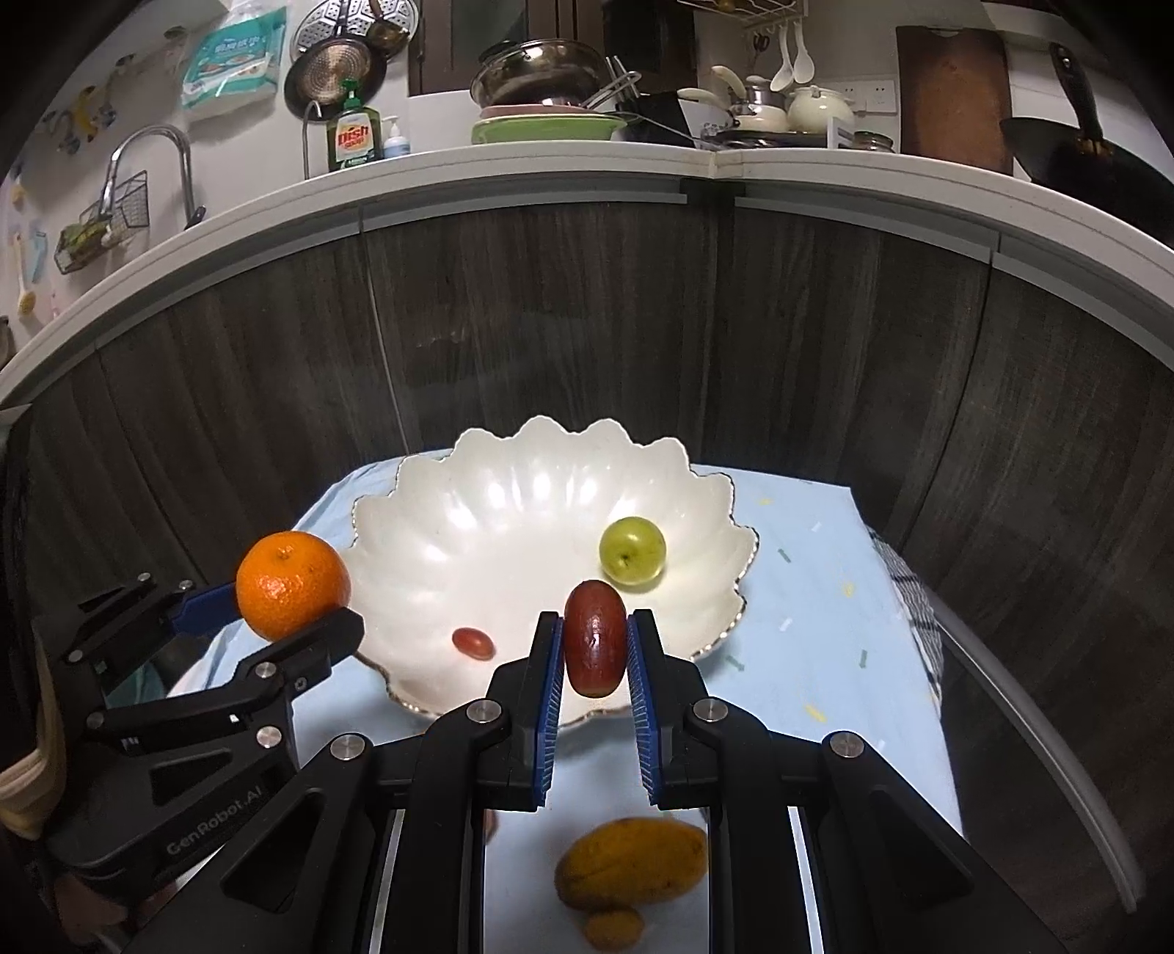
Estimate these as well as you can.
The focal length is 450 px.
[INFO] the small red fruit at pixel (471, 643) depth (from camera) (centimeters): 28
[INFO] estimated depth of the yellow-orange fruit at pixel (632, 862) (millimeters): 155
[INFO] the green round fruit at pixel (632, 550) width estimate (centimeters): 5
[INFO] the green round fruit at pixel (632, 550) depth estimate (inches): 12
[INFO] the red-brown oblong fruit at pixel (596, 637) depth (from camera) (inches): 4
